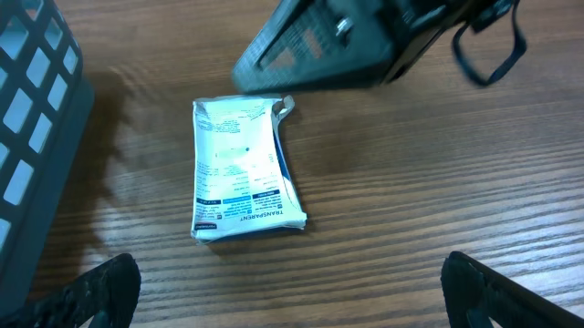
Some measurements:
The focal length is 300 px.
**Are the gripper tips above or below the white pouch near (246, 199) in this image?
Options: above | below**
below

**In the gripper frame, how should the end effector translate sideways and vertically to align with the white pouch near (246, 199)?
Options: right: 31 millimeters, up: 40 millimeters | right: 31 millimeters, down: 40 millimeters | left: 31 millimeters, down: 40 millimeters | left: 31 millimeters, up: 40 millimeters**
left: 31 millimeters, down: 40 millimeters

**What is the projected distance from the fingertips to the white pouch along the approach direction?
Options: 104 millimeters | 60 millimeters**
104 millimeters

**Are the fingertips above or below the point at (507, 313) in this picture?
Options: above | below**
above

